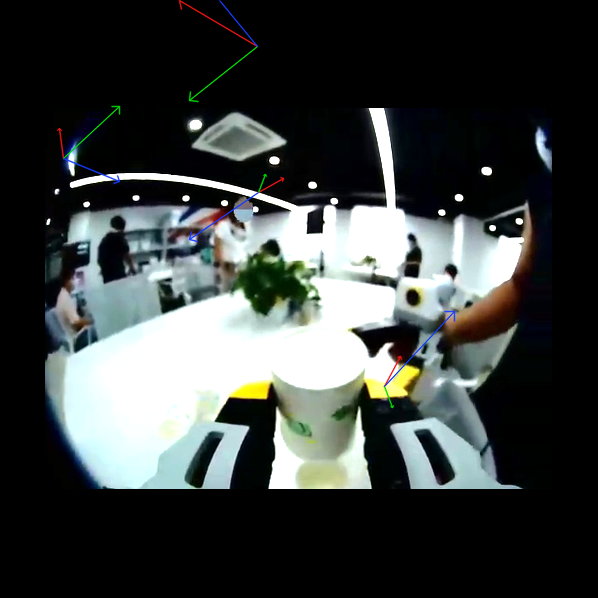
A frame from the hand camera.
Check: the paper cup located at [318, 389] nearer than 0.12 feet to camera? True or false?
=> False.
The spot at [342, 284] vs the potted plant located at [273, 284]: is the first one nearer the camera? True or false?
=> False.
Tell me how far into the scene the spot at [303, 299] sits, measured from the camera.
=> Depth: 2.7 feet.
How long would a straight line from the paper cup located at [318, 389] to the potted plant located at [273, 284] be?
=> roughly 2.2 feet
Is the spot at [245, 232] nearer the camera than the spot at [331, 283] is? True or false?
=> True.
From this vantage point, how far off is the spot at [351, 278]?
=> Somewhere near 11.6 feet.
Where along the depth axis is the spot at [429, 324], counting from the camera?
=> Approximately 0.6 feet.
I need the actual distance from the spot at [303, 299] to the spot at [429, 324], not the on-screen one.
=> The distance is about 2.1 feet.
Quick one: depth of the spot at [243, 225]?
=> 5.1 feet, roughly.
